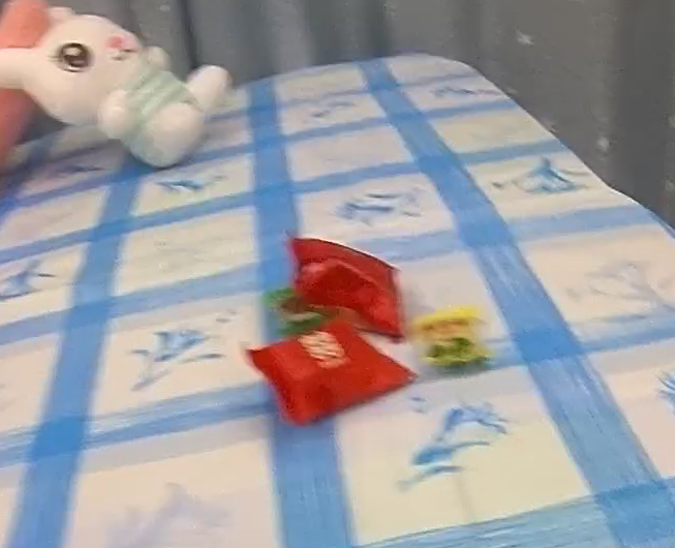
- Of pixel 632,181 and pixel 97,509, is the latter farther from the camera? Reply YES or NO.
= NO
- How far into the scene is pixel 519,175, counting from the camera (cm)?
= 50.2
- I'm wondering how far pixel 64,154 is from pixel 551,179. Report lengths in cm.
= 46.7
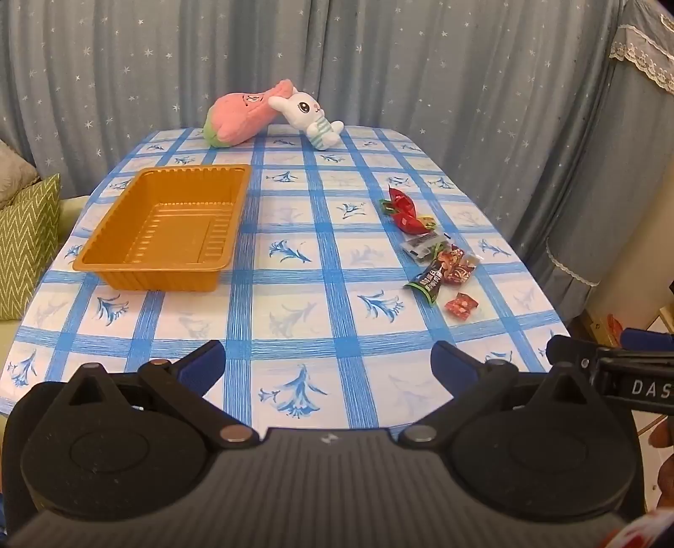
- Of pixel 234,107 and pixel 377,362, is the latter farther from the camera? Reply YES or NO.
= NO
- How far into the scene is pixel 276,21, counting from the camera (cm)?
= 66.2
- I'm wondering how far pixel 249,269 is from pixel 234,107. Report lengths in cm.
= 45.7
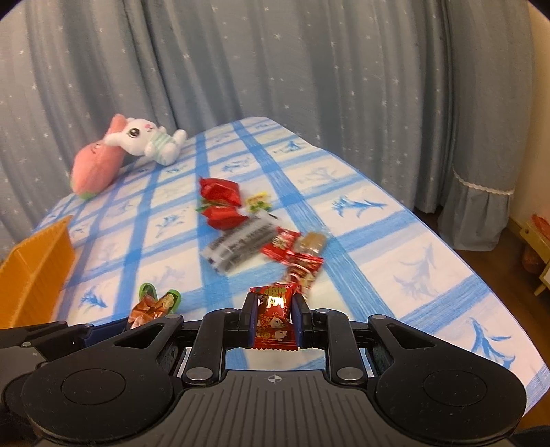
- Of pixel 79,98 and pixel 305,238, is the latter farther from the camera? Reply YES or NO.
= NO
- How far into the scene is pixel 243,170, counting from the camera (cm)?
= 43.1
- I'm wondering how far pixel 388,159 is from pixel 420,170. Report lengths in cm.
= 27.9
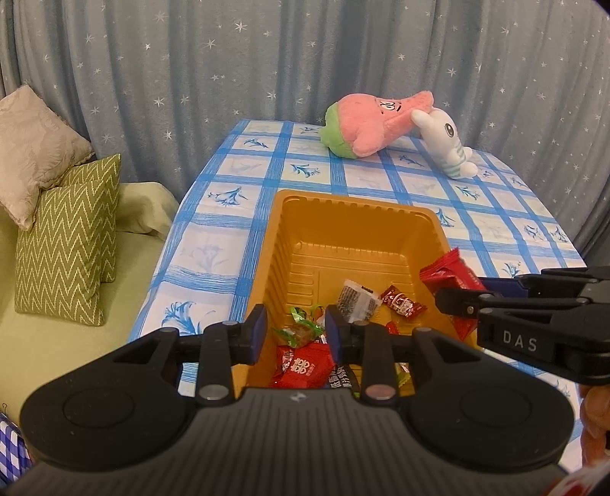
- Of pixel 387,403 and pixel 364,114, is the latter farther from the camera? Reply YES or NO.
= YES
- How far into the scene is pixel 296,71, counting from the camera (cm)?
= 66.3
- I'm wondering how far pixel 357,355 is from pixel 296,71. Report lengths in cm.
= 75.4
